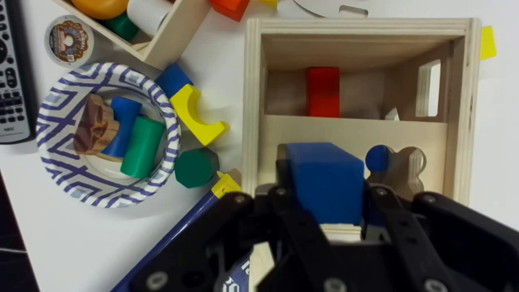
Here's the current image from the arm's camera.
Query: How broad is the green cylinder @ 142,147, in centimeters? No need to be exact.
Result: 3 centimeters
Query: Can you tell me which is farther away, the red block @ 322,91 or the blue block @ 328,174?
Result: The red block
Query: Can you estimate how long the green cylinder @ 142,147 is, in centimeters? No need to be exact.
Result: 6 centimeters
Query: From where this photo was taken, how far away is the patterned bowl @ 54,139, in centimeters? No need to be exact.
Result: 31 centimeters
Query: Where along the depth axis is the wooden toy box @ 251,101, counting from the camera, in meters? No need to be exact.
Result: 0.18 meters
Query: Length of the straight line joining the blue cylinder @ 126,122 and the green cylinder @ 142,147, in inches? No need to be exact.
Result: 1 inch
